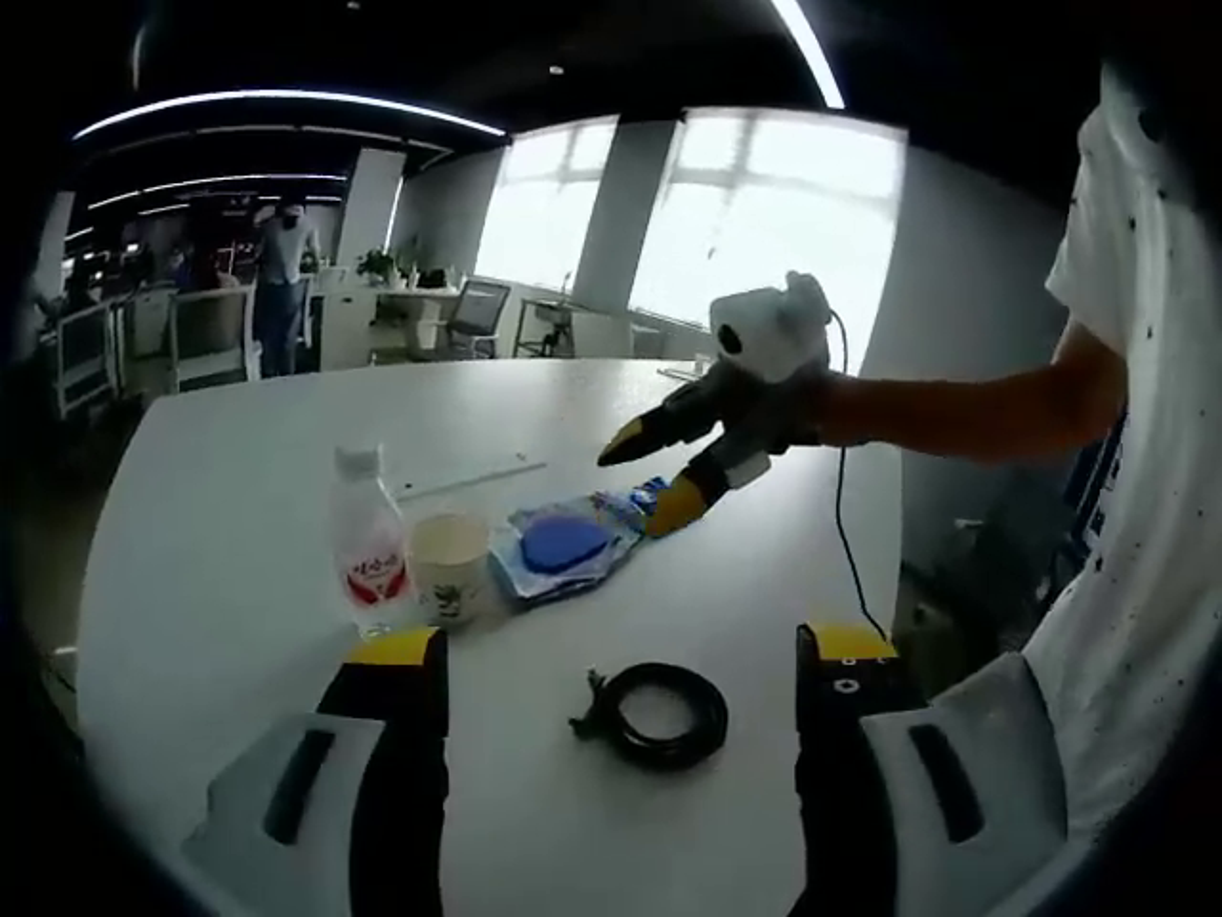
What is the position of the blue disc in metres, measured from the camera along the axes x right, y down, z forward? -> (-0.070, 0.096, 0.430)
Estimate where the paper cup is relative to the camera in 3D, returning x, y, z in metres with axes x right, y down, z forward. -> (-0.142, 0.076, 0.298)
